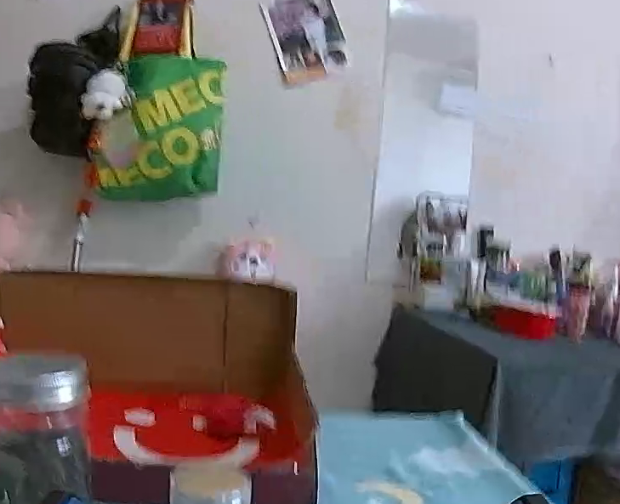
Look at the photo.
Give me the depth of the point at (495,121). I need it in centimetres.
154.4 cm
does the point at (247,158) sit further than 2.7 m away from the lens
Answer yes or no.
no
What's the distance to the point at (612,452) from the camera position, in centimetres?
87.3 cm
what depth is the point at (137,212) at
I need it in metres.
1.439 m
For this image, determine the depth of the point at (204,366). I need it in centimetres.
58.1 cm
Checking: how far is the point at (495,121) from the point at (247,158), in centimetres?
76.7 cm
